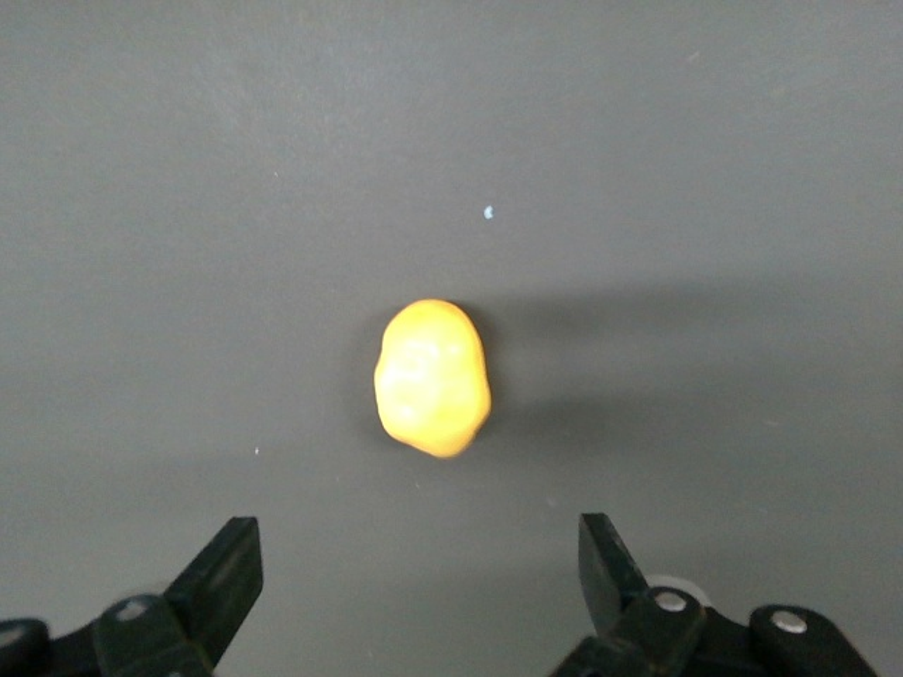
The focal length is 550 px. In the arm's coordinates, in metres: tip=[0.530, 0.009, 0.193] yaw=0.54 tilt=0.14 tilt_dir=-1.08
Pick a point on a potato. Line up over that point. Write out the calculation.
Potato: at (433, 375)
Going straight down, the gripper lands at: (439, 396)
Offset right in the image ≈ -0.004 m
Offset up in the image ≈ 0.011 m
Image right, in the arm's axes = (cos(yaw), sin(yaw)) = (cos(0.54), sin(0.54)) = (0.858, 0.514)
Image up, in the arm's axes = (-sin(yaw), cos(yaw)) = (-0.514, 0.858)
Move = offset right * image right + offset up * image up = -0.004 * (0.858, 0.514) + 0.011 * (-0.514, 0.858) = (-0.009, 0.007) m
Target = tip + move = (0.530, 0.009) + (-0.009, 0.007) = (0.521, 0.016) m
Distance to move = sqrt((-0.009)^2 + 0.007^2) = 0.011 m
Lined up before moving (within 0.02 m)? 0.011 < 0.02, so yes
